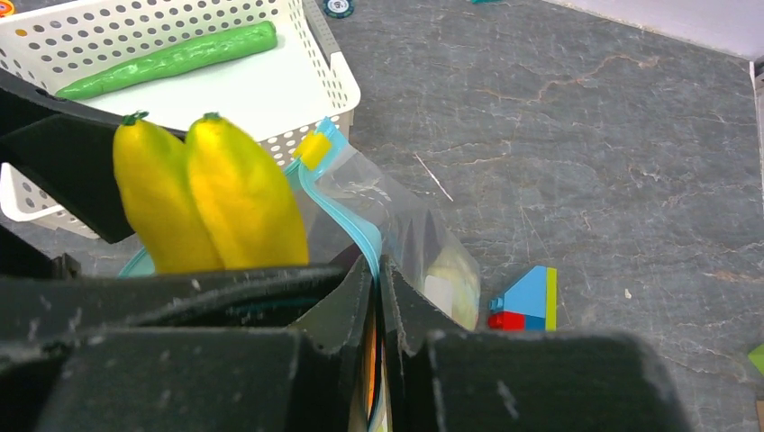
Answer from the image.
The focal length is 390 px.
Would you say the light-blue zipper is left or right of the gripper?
left
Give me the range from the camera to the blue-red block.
34.9 centimeters
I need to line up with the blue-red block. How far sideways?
13.4 centimeters right
